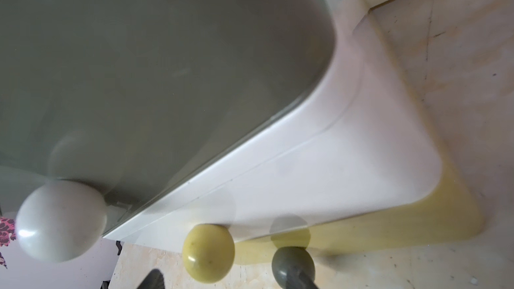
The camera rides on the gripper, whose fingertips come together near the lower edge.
Input: What about the yellow knob at column 208, row 244, within 1.4 inches of the jaw tips? Yes or no?
Output: Yes
